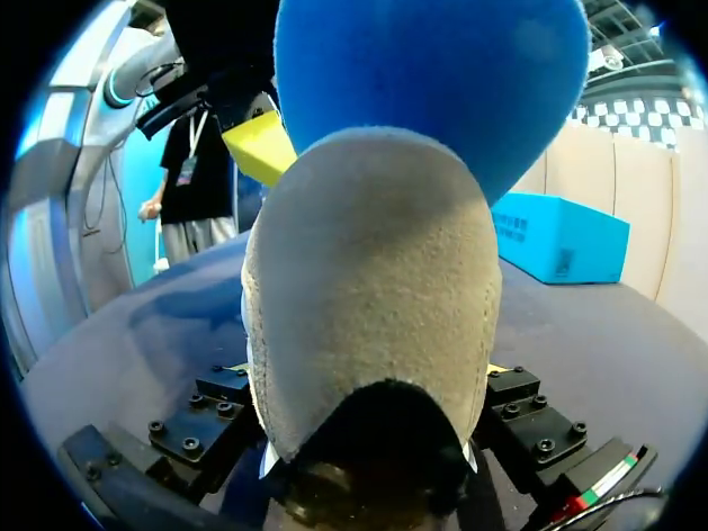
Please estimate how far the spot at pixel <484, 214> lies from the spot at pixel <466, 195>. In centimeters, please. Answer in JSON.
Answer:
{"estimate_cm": 0.8}
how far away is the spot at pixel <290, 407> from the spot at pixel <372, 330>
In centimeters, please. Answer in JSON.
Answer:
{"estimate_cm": 3.1}
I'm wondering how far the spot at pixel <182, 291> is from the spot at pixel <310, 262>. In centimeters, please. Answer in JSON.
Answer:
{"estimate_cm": 29.3}
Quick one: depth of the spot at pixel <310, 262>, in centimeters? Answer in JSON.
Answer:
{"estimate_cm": 5.2}
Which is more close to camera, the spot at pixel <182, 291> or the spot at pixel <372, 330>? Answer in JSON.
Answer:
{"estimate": "spot at pixel <372, 330>"}
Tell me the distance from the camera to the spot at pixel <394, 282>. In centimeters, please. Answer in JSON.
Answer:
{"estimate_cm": 4.9}
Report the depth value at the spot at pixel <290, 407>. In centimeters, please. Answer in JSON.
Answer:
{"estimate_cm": 5.2}
